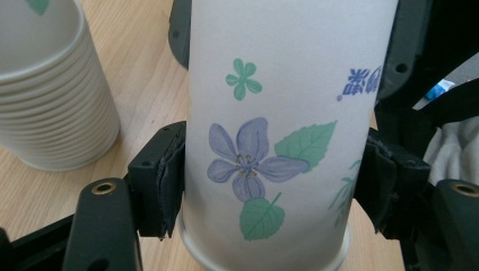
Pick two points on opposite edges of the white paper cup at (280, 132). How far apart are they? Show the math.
Real size ≈ 5.3 cm
Endpoints: (188, 127), (365, 138)
Size in the image = sqrt((365 - 188)^2 + (138 - 127)^2) = 177 px
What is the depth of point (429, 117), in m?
0.31
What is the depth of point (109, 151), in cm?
18.7
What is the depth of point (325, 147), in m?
0.07
